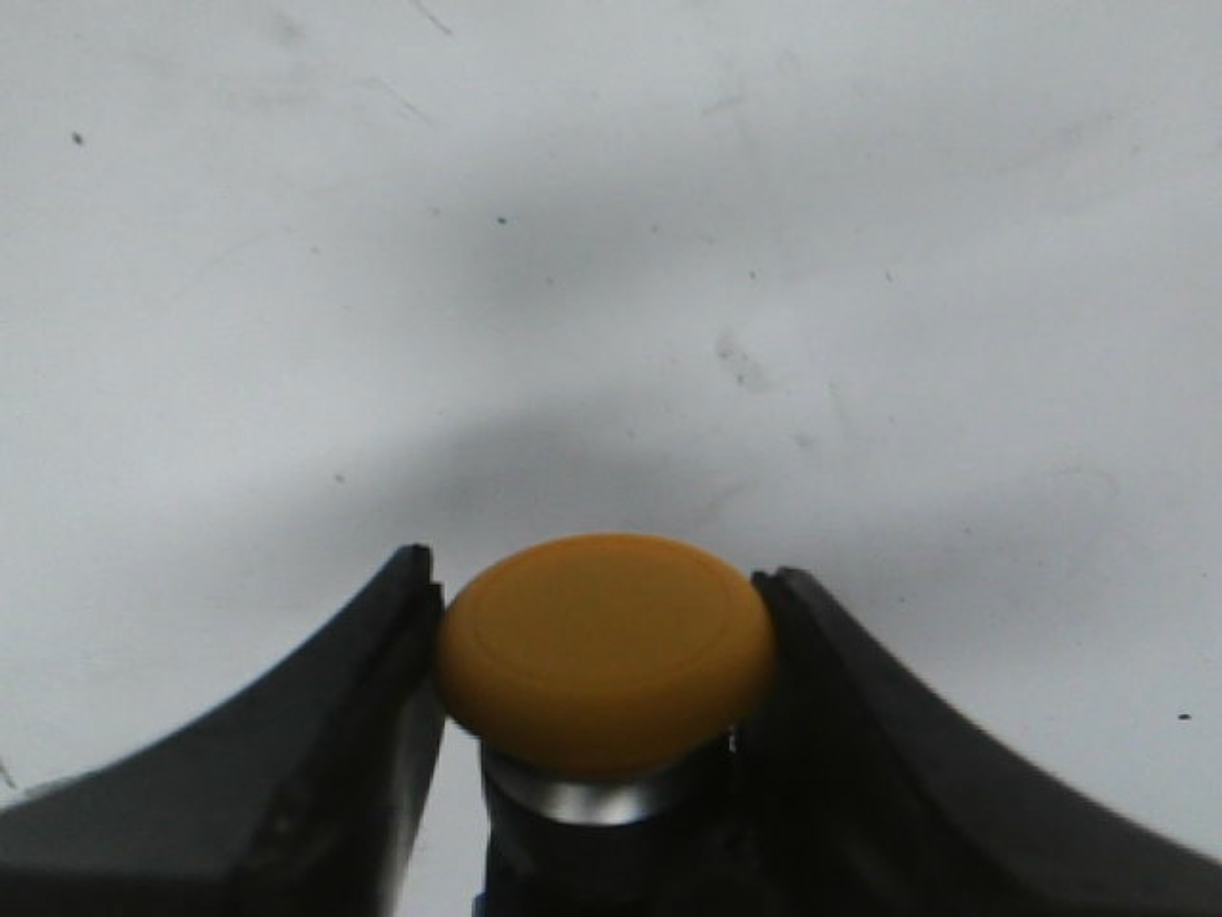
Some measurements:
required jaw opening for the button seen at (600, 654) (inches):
1.4
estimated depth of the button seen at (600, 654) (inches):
3.8
